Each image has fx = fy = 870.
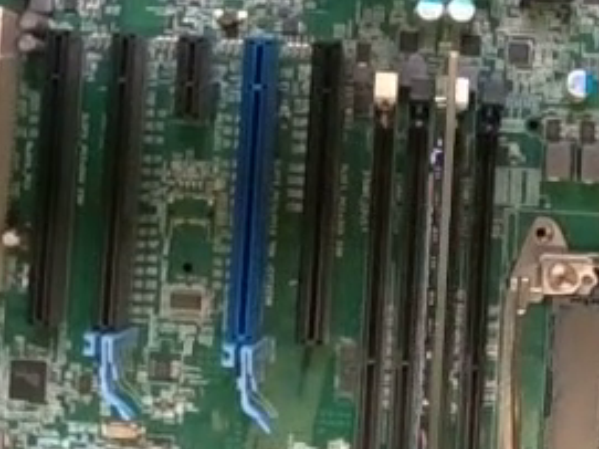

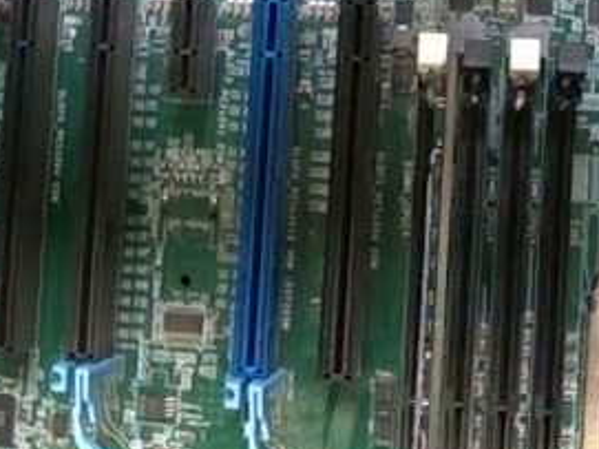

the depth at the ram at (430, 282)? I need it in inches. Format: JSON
{"estimate_in": 8.1}
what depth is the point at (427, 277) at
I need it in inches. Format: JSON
{"estimate_in": 8.1}
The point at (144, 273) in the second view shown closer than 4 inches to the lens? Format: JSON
{"estimate": false}
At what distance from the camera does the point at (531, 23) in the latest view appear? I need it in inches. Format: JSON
{"estimate_in": 8.0}
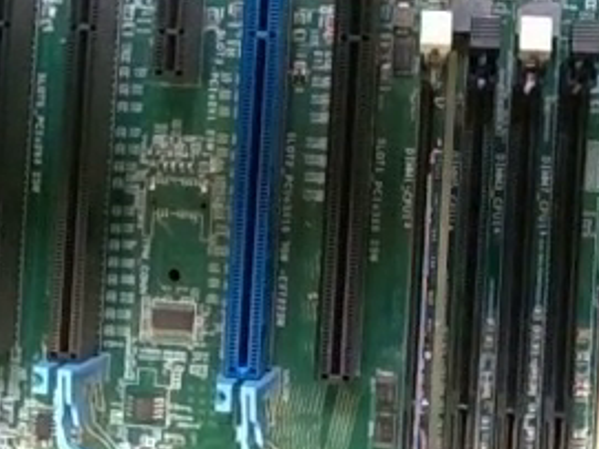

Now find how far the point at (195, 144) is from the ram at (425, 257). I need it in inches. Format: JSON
{"estimate_in": 2.3}
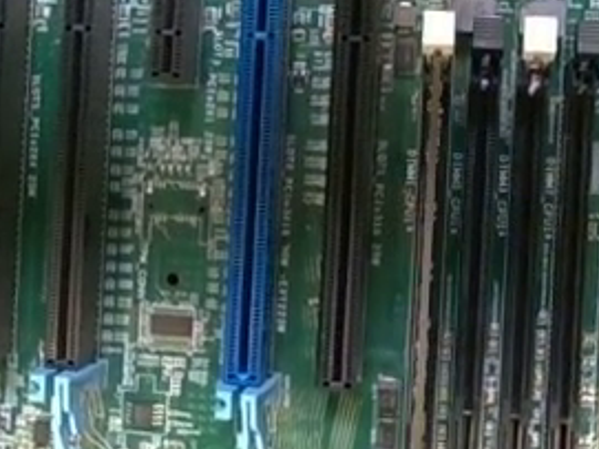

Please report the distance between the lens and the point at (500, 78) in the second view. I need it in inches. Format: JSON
{"estimate_in": 7.9}
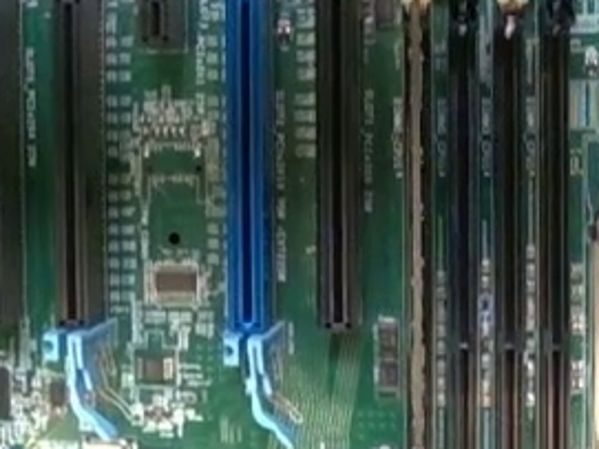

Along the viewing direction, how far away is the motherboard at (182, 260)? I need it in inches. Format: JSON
{"estimate_in": 8.3}
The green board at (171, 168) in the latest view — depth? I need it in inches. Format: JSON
{"estimate_in": 8.2}
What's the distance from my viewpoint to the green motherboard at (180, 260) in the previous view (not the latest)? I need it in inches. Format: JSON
{"estimate_in": 8.0}
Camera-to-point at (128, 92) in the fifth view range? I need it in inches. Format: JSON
{"estimate_in": 8.2}
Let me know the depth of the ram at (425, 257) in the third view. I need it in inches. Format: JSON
{"estimate_in": 7.7}
